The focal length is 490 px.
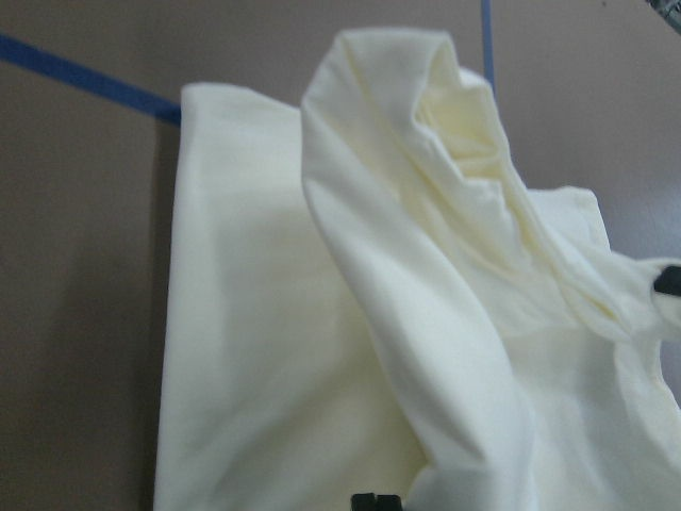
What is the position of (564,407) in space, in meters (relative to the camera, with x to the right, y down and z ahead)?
(0.125, 0.084, 0.278)

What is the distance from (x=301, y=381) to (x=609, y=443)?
0.670 feet

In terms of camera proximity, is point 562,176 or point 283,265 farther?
point 562,176

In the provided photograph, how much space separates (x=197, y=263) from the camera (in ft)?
0.59

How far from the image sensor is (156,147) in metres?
0.19

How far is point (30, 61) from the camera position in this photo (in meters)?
0.17

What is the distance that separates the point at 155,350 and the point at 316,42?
17.0cm

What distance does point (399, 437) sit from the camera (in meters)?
0.21

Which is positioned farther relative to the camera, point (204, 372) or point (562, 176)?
point (562, 176)

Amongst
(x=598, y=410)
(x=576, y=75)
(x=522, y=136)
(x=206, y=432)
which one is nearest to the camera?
(x=206, y=432)

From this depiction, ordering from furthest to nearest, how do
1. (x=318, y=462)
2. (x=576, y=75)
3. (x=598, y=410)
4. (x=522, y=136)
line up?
(x=576, y=75)
(x=522, y=136)
(x=598, y=410)
(x=318, y=462)

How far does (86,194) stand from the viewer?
0.17 metres

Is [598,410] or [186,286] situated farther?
[598,410]

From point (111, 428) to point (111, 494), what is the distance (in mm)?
19

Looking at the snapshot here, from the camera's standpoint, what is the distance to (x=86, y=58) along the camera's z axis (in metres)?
0.18

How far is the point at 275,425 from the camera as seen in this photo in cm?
18.2

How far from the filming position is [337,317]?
0.687 ft

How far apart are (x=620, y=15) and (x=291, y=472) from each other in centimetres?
57.2

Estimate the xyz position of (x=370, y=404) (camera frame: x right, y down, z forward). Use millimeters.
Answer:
(12, 61, 208)

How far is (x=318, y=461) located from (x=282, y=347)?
1.78 inches

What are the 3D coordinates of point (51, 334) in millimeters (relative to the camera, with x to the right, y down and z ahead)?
(-89, 23, 151)

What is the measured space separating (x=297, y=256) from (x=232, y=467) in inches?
3.28

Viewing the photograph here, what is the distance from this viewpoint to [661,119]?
1.670 ft
